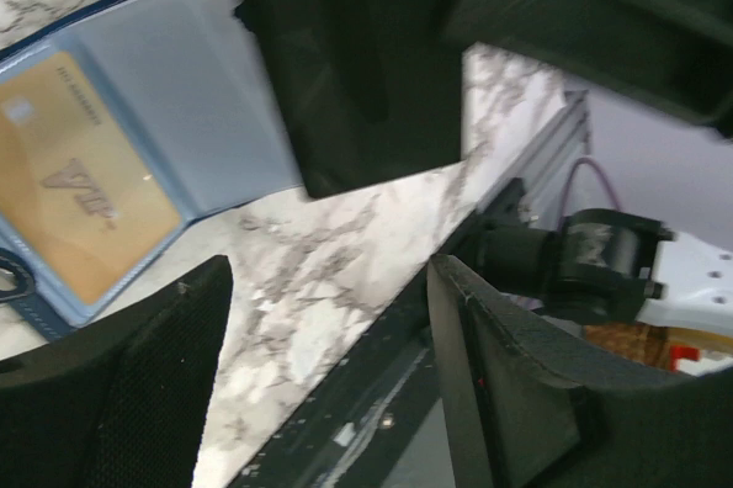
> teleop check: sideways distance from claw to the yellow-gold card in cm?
left 10.8 cm
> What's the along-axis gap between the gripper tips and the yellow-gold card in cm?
5.8 cm
